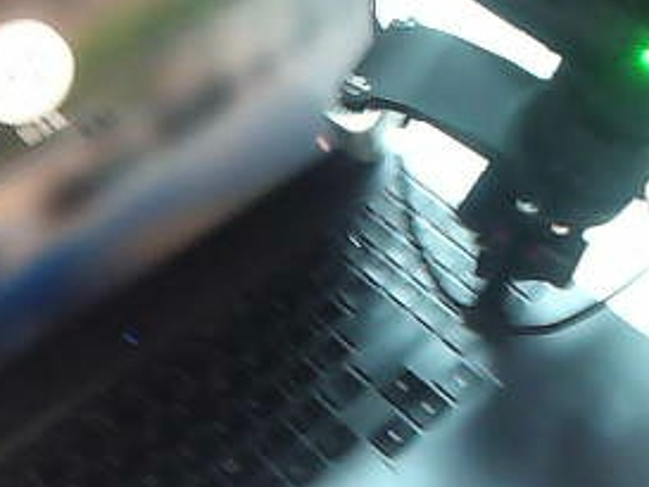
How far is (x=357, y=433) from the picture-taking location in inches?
19.14

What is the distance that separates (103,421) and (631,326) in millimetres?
252

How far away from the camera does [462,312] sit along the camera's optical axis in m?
0.524

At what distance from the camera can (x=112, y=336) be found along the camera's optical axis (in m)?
0.530

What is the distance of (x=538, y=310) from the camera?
1.717ft

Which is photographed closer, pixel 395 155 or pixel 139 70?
pixel 139 70

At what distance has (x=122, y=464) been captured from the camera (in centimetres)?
48.4

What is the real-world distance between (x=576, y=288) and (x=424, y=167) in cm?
12.1

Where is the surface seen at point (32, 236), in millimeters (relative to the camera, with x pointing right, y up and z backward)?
(-122, 3, -464)

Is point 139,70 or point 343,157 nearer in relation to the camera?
point 139,70

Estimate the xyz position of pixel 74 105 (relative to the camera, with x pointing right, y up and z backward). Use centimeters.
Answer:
(-10.0, 5.5, -44.1)

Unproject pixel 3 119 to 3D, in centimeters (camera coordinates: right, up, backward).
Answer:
(-12.2, 4.7, -42.3)

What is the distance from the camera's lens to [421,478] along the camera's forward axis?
0.469 meters

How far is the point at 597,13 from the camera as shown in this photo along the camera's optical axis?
0.353 metres

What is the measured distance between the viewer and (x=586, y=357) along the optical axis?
50.4 cm

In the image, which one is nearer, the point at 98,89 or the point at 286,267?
the point at 98,89

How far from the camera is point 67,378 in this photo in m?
0.517

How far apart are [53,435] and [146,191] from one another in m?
0.117

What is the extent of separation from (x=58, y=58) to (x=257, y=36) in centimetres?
9.9

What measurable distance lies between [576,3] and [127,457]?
0.912 ft

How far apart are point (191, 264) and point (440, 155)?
0.545ft
